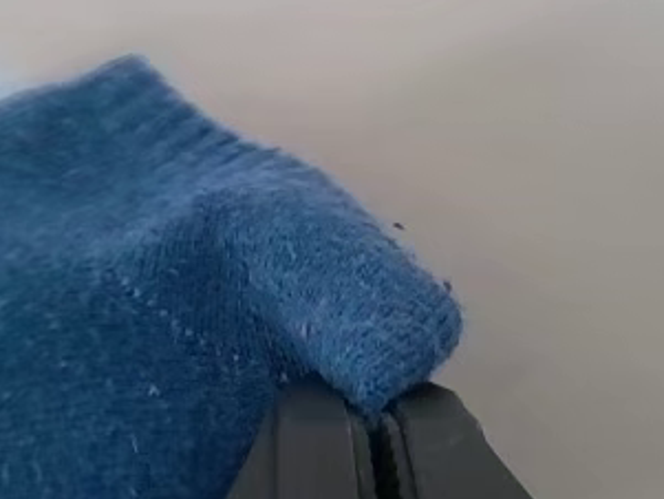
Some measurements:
Which object lies further away from the lens, point (x=177, y=144) or point (x=14, y=462)?
(A) point (x=14, y=462) (B) point (x=177, y=144)
(B)
Roughly how far is point (x=153, y=444) from point (x=237, y=308) in the actual scene?
(A) 3.4cm (B) 1.9cm
(B)
Depth reading at point (x=153, y=444)?
(A) 19.1cm (B) 5.1cm (C) 9.8cm
(C)
What distance is point (x=159, y=215) from the camera at?
(A) 21.4cm (B) 11.7cm
(B)
For this image, determine the depth of point (x=318, y=230).
(A) 31.8cm (B) 5.5cm (C) 17.7cm (D) 9.9cm
(D)
Point (x=159, y=215) to point (x=177, y=144), how far?
1.9cm.
